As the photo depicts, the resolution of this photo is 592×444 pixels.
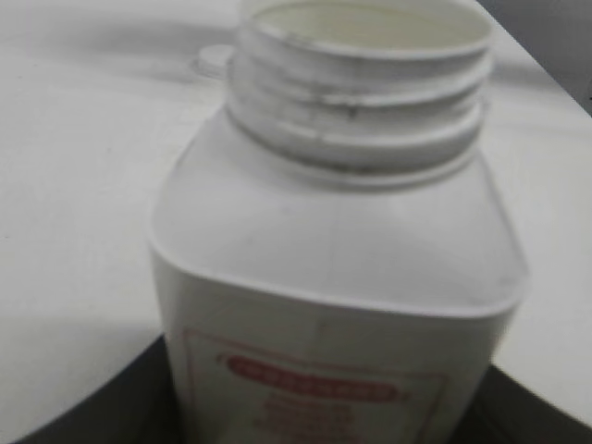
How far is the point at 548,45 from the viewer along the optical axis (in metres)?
0.671

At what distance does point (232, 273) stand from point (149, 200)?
0.065 meters

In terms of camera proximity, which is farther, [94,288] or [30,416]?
[94,288]

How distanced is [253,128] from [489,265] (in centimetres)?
13.7

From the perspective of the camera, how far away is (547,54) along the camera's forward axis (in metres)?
0.679

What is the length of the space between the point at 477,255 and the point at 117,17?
342 mm

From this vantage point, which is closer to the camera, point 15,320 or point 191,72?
point 15,320

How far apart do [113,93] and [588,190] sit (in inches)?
10.96

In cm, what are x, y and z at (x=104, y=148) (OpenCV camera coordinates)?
(-9.7, -3.0, 23.1)

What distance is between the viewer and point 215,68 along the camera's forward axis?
32.2 centimetres

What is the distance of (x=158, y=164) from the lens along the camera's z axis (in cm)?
22.6

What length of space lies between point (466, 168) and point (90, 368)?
0.692 ft

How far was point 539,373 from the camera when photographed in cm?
15.4

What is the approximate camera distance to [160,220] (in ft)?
0.621

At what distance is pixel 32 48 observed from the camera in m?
0.315

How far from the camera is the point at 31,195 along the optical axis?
19.7 centimetres

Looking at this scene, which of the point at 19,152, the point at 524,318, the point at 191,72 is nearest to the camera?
the point at 524,318

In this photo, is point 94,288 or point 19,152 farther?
point 19,152

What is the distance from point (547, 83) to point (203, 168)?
308 mm

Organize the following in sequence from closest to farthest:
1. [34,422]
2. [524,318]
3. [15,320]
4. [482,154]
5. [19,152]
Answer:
[34,422]
[15,320]
[524,318]
[19,152]
[482,154]

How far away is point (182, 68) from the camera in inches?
12.60

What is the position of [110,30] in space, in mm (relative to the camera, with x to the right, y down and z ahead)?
(-144, -138, 357)

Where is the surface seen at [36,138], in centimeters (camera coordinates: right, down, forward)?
(-13.0, -3.4, 23.1)
